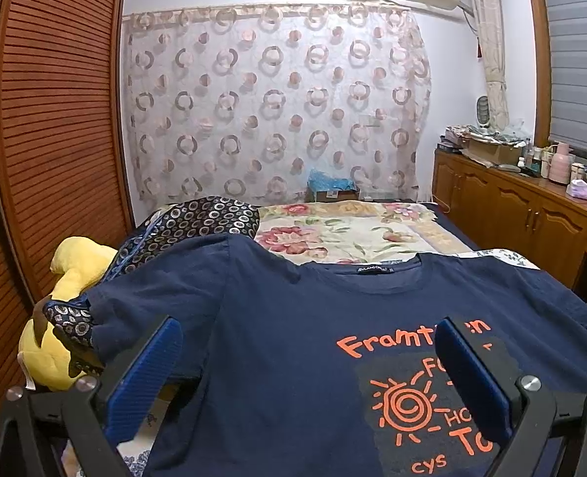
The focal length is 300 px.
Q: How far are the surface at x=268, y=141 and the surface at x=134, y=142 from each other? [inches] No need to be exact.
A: 40
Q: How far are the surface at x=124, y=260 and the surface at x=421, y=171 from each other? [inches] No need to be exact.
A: 91
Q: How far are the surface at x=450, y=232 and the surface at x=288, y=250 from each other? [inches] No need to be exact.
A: 30
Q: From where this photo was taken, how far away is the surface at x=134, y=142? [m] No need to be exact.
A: 1.96
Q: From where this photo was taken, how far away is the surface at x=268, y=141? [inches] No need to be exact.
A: 82
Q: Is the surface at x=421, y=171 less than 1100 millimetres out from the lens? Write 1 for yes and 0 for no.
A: 0
